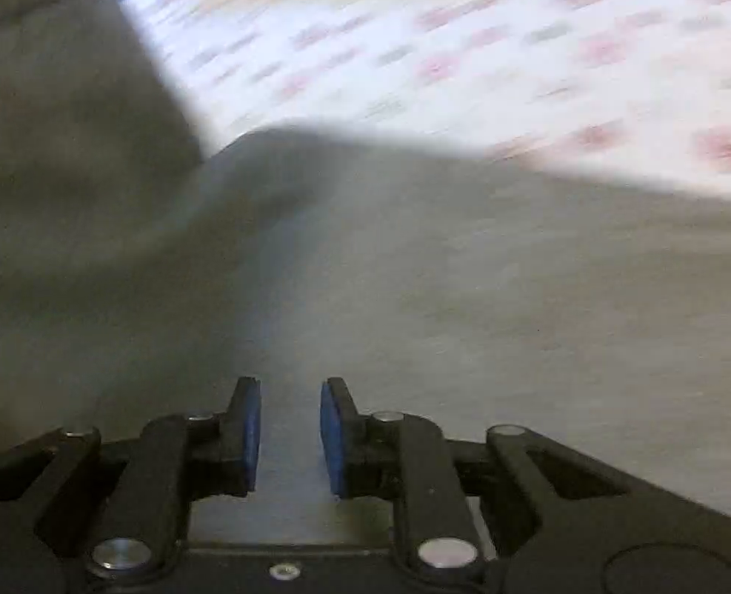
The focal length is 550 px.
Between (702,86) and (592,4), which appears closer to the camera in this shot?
(702,86)

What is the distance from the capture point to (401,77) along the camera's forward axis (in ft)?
1.096

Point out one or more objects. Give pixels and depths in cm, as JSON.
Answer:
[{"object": "grey pants", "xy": [541, 314], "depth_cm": 19.9}]

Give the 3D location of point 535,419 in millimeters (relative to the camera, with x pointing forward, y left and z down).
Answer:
(176, -58, 41)

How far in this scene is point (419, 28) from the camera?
0.362m

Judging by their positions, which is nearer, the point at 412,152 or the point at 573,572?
the point at 573,572

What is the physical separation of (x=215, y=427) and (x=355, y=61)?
12.88 inches

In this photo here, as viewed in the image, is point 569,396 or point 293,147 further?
point 293,147

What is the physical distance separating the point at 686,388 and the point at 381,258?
0.445ft

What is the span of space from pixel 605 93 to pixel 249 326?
222 mm

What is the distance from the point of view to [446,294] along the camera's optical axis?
216mm

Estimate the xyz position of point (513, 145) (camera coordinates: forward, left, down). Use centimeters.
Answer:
(26.7, -7.7, -7.5)

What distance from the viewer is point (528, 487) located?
0.243 feet

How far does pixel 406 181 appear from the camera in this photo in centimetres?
25.8

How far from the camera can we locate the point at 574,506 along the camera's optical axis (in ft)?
0.220

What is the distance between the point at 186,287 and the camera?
0.252m

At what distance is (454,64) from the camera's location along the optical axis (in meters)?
0.323

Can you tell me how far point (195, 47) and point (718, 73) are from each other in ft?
1.439
